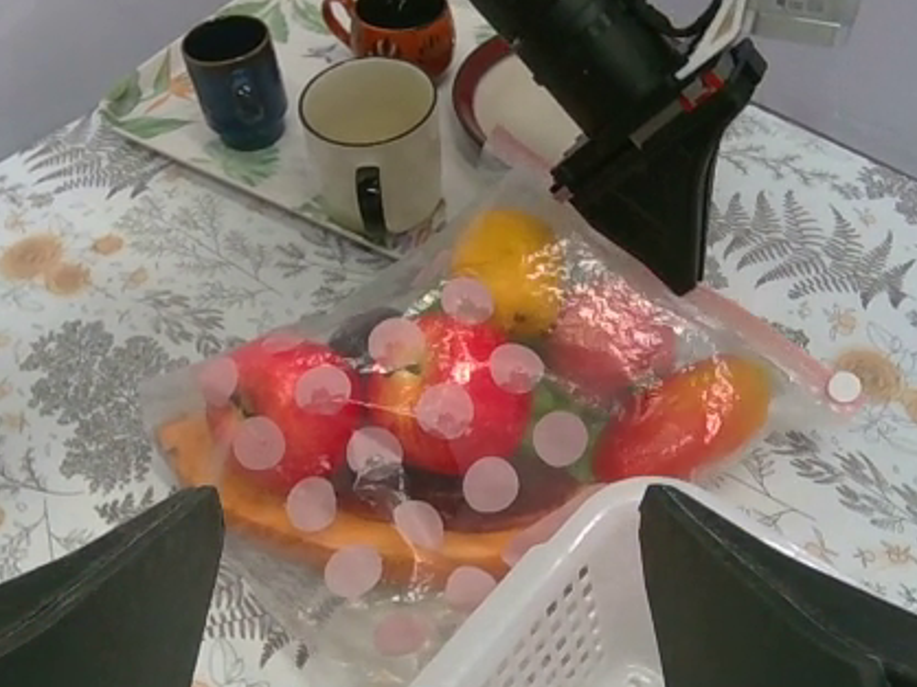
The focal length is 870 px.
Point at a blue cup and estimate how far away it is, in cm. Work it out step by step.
Position in the image: (231, 62)
Edge pixels: (218, 17), (261, 149)
Span in pixels = sqrt((261 - 218)^2 + (149 - 17)^2) = 139 px
True span ≈ 9.6 cm
Distance from the camera = focal length * true span / span in pixels = 870 * 9.6 / 139 = 60.1 cm
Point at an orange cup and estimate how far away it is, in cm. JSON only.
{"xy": [402, 18], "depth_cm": 67.4}
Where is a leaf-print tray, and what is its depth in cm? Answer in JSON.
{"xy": [150, 106], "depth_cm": 70.5}
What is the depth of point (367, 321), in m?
0.431
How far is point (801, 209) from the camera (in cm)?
59.6
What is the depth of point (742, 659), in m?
0.100
